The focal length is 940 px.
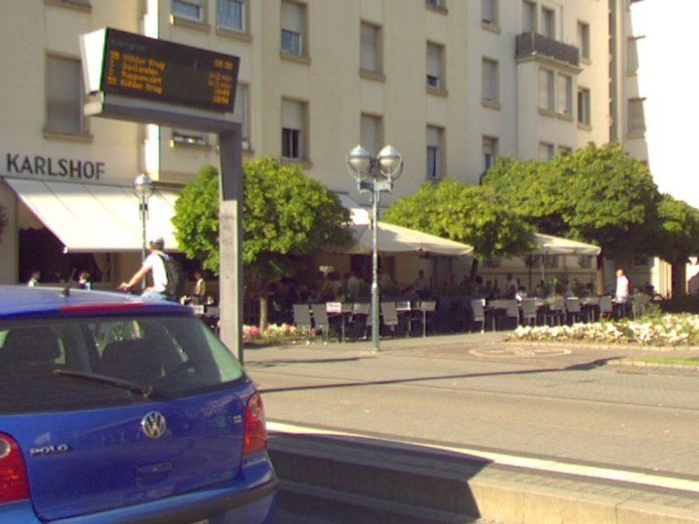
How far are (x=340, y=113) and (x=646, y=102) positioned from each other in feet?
73.4

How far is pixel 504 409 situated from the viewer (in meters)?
8.89

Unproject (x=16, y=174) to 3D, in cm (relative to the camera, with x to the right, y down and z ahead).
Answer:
(-852, -217, 2449)

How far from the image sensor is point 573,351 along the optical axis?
58.6ft

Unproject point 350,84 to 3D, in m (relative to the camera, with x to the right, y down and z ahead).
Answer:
(0.06, -6.19, 34.04)

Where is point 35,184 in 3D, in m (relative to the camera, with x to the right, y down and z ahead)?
(-8.09, -1.94, 24.62)

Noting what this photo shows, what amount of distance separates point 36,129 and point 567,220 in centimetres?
1834

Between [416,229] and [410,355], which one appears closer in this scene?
[410,355]

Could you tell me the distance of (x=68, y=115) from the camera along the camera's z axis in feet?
85.3

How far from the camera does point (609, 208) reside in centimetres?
3275

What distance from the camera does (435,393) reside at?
10.7m

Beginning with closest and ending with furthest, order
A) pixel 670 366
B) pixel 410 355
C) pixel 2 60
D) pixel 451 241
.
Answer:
pixel 670 366
pixel 410 355
pixel 2 60
pixel 451 241

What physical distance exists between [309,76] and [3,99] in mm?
11289

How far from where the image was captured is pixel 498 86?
41.1 meters

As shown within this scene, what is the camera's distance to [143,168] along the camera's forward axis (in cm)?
2721

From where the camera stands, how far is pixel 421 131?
37065 millimetres

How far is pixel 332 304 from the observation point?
24.5m

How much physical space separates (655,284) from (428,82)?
1813 centimetres

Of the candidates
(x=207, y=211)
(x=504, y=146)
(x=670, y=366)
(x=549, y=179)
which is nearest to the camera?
(x=670, y=366)

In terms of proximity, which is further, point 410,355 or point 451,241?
point 451,241

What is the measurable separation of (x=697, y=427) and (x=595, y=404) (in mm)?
1937

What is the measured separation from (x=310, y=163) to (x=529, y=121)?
1346 cm

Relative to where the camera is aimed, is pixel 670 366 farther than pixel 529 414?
Yes
